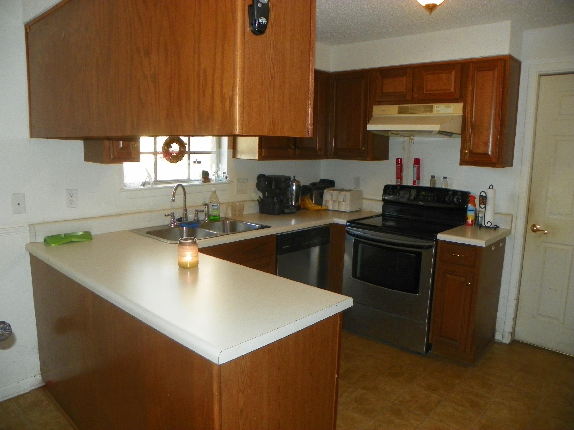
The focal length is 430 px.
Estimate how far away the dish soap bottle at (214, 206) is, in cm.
331.8
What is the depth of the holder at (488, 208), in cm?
322.8
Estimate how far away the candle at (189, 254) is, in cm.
207.3
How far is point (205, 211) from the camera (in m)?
3.227
